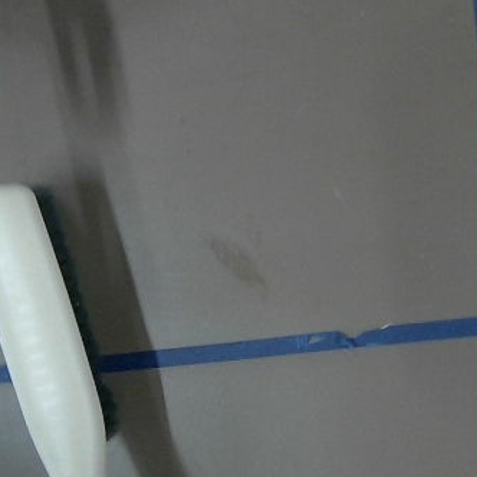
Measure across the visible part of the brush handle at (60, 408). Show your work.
Real span ~ 3.6 cm
Edge pixels: (26, 419), (96, 397)
Span in the image = sqrt((96 - 26)**2 + (419 - 397)**2) = 73 px
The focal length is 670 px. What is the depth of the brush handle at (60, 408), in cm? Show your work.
Depth = focal length * real span / span in the image = 670 * 3.6 / 73 = 33.0 cm
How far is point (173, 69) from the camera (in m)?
0.35
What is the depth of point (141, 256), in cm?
35.8
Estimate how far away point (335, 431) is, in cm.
34.5
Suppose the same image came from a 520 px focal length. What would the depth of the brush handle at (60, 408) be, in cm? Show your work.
Depth = focal length * real span / span in the image = 520 * 3.6 / 73 = 25.6 cm
